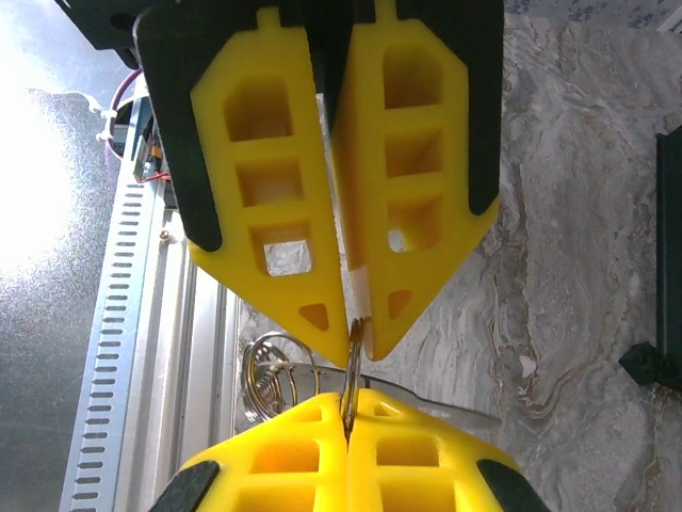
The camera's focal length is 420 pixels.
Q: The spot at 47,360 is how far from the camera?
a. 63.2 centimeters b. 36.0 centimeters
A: b
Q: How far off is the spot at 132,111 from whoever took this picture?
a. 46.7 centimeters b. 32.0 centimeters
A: a
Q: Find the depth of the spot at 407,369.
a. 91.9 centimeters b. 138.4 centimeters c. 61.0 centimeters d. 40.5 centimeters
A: d
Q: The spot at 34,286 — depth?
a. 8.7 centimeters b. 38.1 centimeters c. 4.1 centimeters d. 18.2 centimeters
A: b
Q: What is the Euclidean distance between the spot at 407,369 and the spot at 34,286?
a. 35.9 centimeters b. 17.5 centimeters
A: a
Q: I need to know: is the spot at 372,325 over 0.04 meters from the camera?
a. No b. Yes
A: b
